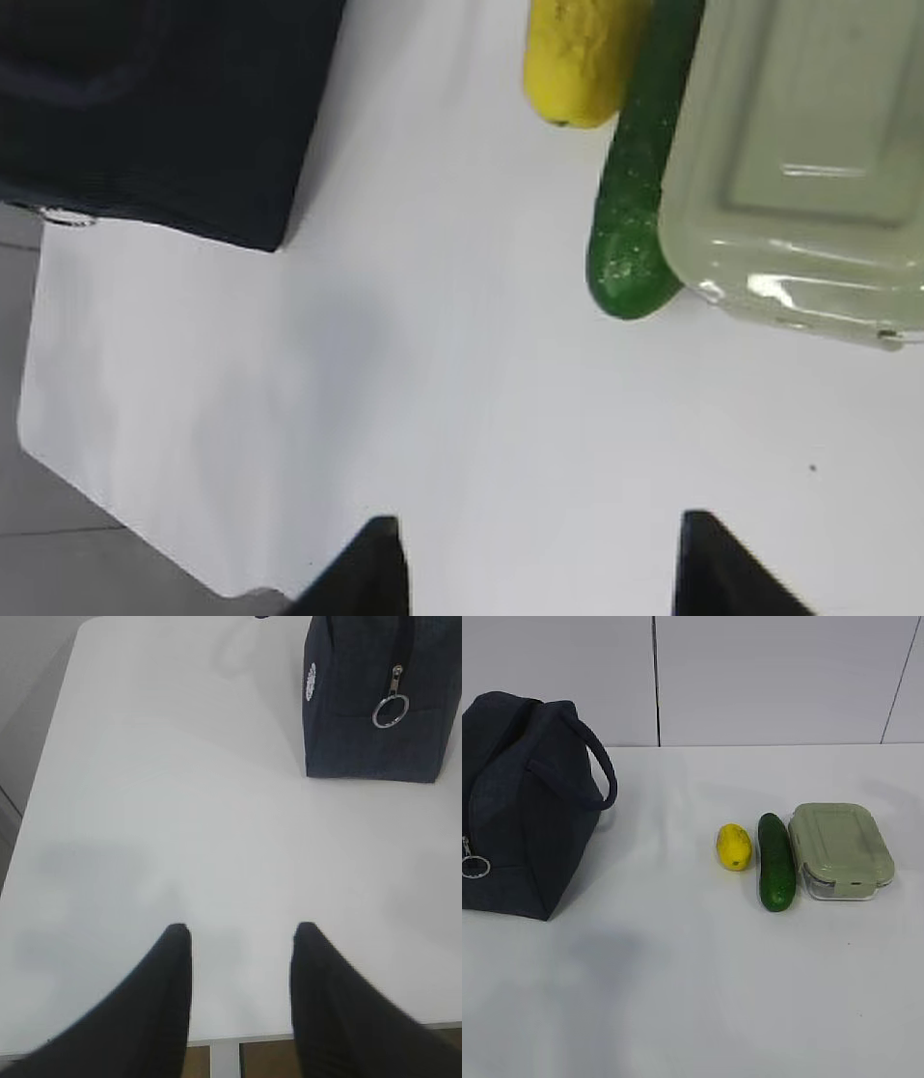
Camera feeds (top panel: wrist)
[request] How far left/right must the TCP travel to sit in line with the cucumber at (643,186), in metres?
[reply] Right by 0.040 metres
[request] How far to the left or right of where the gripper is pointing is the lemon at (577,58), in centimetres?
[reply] Right by 2.0 centimetres
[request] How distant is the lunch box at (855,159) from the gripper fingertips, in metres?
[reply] ~0.151 metres
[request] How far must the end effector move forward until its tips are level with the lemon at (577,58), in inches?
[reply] ~9.1 inches
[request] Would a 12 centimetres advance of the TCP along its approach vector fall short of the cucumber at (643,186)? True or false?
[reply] True
